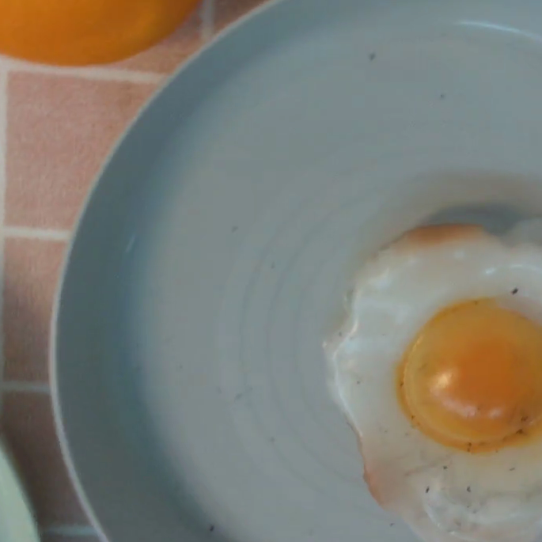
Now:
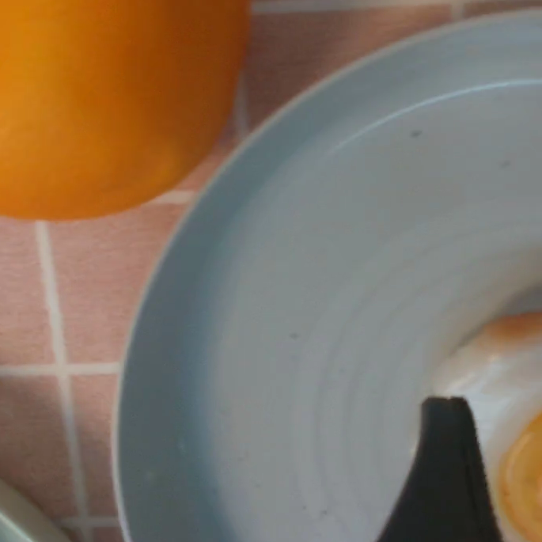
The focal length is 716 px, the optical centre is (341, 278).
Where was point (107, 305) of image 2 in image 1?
[54, 173]
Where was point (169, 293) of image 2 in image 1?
[122, 159]
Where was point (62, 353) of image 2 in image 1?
[0, 214]
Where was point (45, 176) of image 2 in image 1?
[37, 2]
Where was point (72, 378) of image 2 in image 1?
[7, 240]
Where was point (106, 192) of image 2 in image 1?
[88, 33]
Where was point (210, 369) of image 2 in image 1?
[147, 244]
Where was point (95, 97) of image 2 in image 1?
out of view
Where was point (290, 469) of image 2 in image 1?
[210, 350]
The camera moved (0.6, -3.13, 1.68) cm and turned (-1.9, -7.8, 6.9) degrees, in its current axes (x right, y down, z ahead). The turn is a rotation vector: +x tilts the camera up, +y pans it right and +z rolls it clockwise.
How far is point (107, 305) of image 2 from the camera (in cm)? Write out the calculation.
In image 1: (54, 173)
Lens distortion: small
Without the rotation = (54, 173) rotated by (1.9, 7.8, -6.9) degrees = (149, 182)
Disparity in y = 182 - 305 = -123 px
Pixels from centre = 182 - 278 = -96 px
Depth = (focal length · move down - pixels from centre · move ahead) / disparity = (716 · (-3.13) - (-96) · 1.68) / (-123) = (-2241.08 - (-161.28)) / (-123) = -2079.8 / (-123) = 16.9 cm
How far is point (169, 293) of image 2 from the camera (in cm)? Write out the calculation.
In image 1: (122, 159)
Lens distortion: small
Without the rotation = (122, 159) rotated by (1.9, 7.8, -6.9) degrees = (210, 160)
Disparity in y = 160 - 293 = -133 px
Pixels from centre = 160 - 278 = -118 px
Depth = (focal length · move down - pixels from centre · move ahead) / disparity = (716 · (-3.13) - (-118) · 1.68) / (-133) = (-2241.08 - (-198.24)) / (-133) = -2042.84 / (-133) = 15.4 cm
